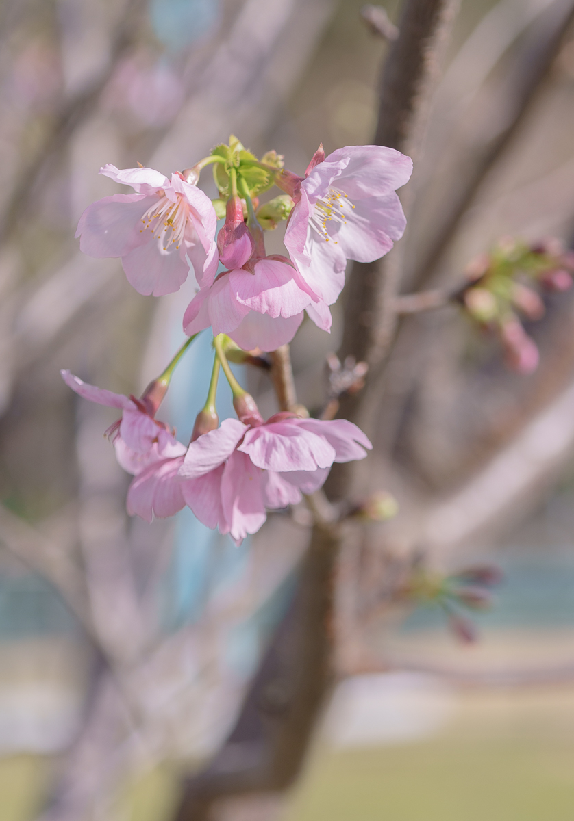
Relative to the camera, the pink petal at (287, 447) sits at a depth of 0.213 m.
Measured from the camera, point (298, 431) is 0.217 m away.
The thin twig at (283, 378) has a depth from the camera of 0.226 m.
